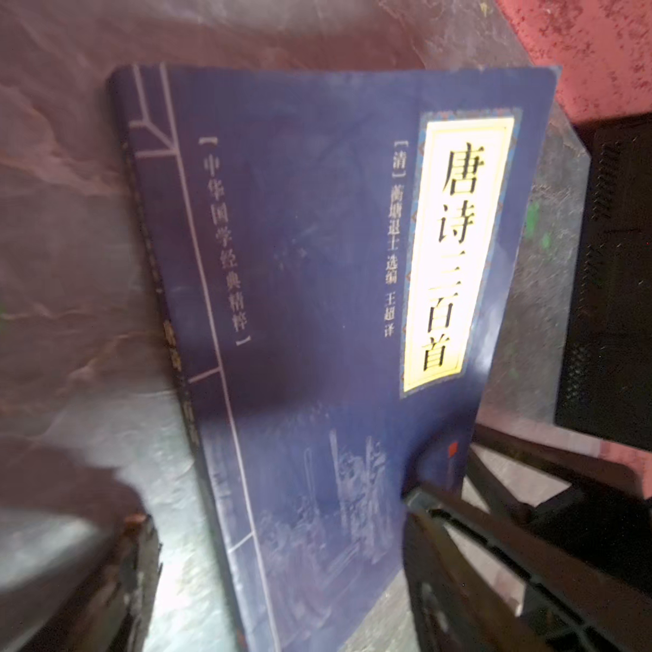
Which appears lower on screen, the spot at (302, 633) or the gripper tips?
the spot at (302, 633)

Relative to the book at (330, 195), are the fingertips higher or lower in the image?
lower

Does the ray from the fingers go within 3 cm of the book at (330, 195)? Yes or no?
no

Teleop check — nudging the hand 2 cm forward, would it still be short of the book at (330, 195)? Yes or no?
yes

